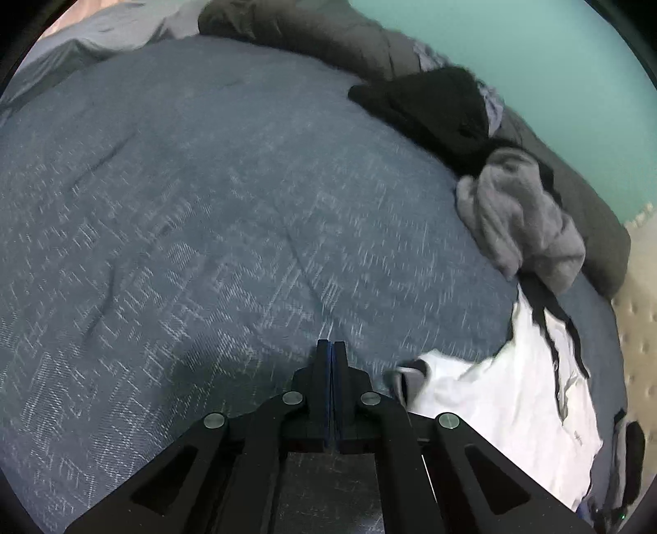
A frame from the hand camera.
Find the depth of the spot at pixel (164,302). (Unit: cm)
12.7 cm.
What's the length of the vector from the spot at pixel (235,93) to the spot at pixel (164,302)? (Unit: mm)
358 mm.
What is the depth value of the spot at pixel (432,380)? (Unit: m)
0.154 m.
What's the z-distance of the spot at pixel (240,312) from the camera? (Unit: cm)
14.5 cm.
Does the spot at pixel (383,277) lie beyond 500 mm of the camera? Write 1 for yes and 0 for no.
0
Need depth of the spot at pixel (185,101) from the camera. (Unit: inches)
9.5 in.
